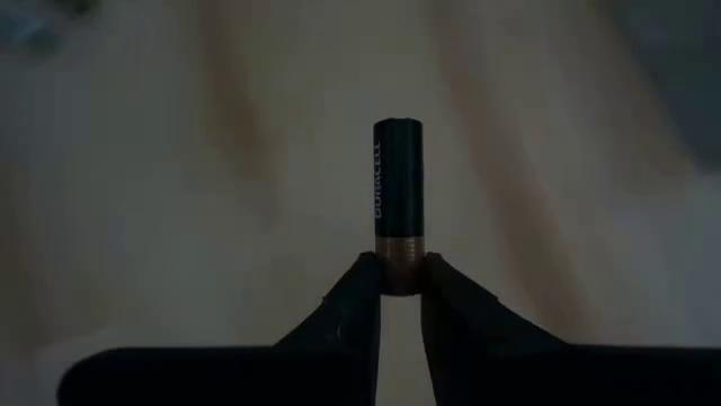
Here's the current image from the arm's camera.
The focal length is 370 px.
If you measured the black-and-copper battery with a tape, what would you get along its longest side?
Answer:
49 mm
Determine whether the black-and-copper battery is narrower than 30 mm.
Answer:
Yes
